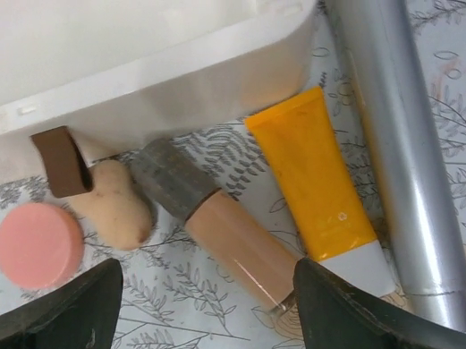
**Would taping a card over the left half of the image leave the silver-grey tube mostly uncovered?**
yes

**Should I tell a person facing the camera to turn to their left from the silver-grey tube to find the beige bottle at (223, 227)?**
no

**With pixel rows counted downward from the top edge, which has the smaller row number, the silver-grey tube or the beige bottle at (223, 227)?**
the silver-grey tube

